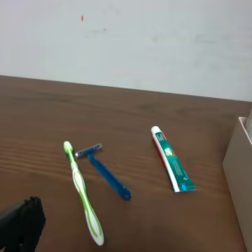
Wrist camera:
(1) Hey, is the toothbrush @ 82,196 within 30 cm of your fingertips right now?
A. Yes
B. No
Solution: A
